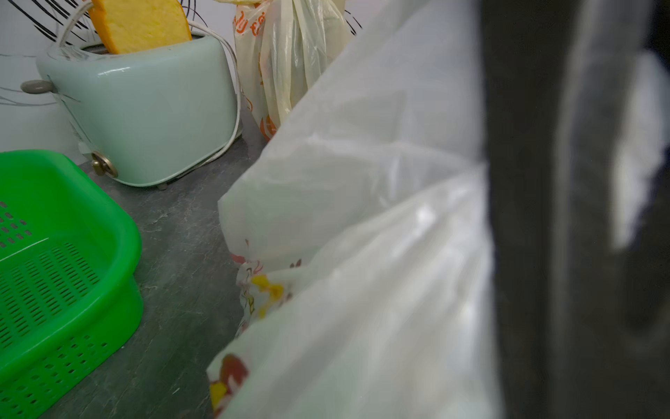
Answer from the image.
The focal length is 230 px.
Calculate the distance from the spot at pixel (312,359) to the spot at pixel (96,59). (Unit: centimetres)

about 39.7 centimetres

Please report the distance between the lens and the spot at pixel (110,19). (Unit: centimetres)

about 26.8 centimetres

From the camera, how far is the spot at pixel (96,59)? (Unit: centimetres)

about 27.2 centimetres

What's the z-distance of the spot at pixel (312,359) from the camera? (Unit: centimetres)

about 6.9 centimetres

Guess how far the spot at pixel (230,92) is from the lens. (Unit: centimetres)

about 40.5 centimetres

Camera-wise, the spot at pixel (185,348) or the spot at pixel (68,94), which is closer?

the spot at pixel (185,348)

